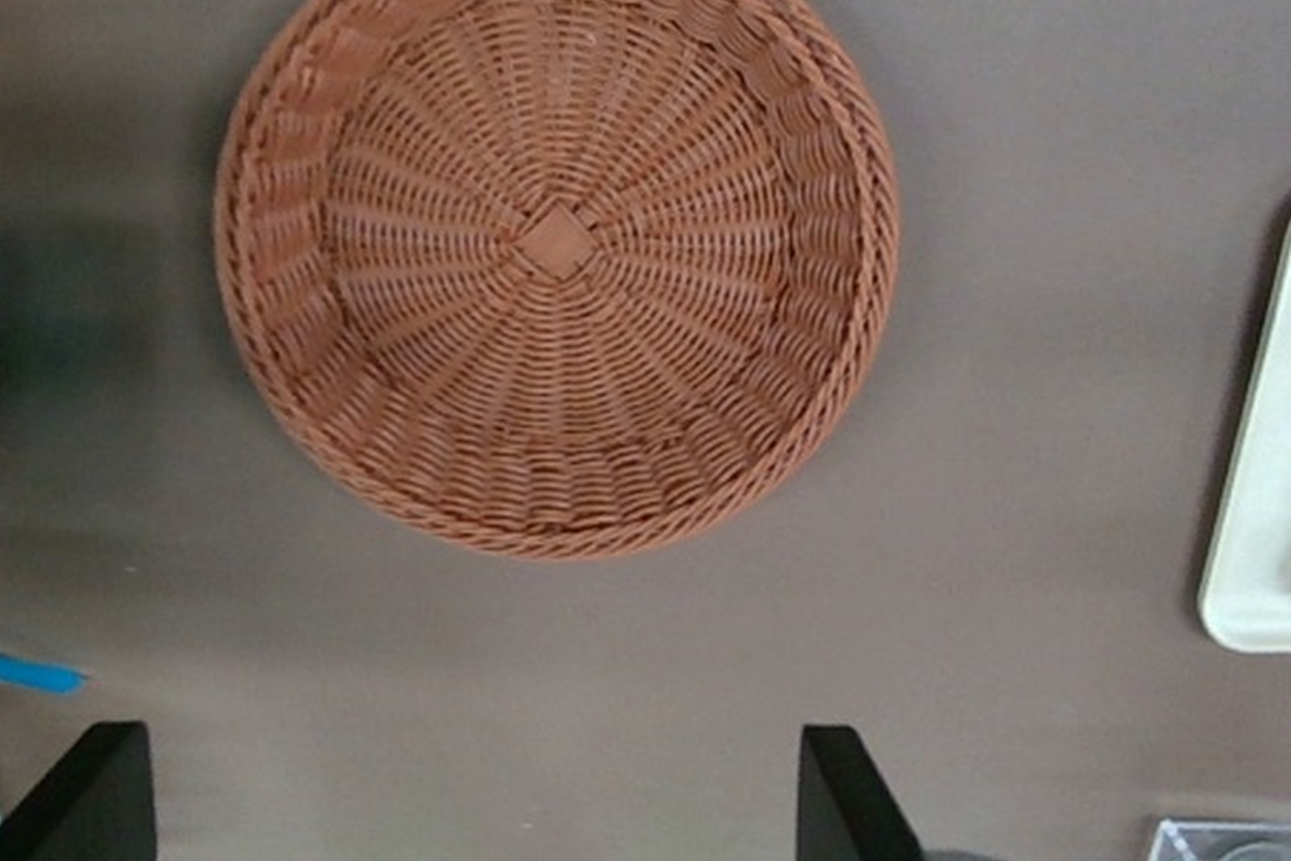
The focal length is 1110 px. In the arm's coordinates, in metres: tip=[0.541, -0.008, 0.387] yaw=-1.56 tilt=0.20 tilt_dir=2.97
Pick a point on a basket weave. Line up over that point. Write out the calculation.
Basket weave: at (562, 215)
Spot straight below the gripper: (562, 214)
Gap right in the image ~ 0.000 m
Gap up in the image ~ -0.001 m
Image right, in the arm's axes = (cos(yaw), sin(yaw)) = (cos(-1.56), sin(-1.56)) = (0.011, -1.000)
Image up, in the arm's axes = (-sin(yaw), cos(yaw)) = (1.000, 0.011)
Move = gap right * image right + gap up * image up = 0.000 * (0.011, -1.000) + (-0.001) * (1.000, 0.011) = (-0.001, 0.000) m
New position = tip + move = (0.541, -0.008) + (-0.001, 0.000) = (0.540, -0.008) m
Length of the move = sqrt((-0.001)**2 + 0.000**2) = 0.001 m
Already lined up (within 0.02 m)? 0.001 < 0.02, so yes
